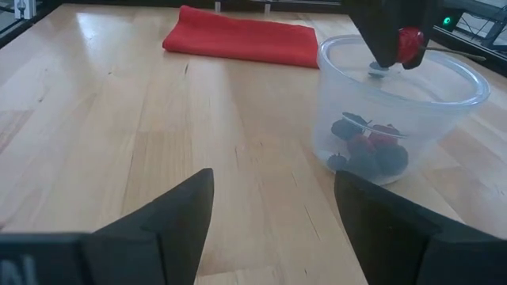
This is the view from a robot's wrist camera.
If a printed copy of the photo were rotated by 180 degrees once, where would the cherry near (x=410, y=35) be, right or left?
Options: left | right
left
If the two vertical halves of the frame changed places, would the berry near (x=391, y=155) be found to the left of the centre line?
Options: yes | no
yes
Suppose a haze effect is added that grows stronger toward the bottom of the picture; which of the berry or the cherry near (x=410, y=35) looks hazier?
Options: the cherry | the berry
the berry
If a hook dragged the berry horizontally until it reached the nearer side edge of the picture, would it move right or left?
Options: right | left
right
